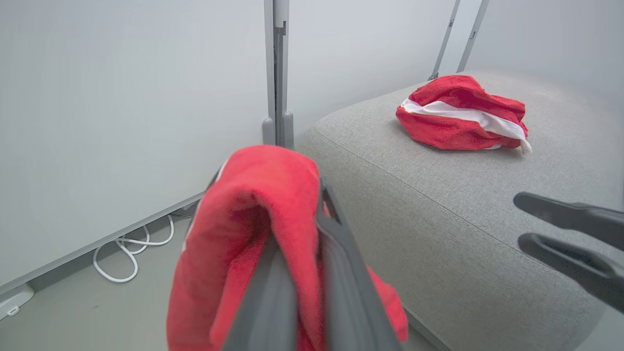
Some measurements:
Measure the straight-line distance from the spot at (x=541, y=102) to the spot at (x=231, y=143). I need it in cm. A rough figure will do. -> 85 centimetres.
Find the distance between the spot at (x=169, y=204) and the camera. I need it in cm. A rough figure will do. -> 68 centimetres.
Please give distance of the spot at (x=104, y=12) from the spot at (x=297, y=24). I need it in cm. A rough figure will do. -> 43 centimetres.
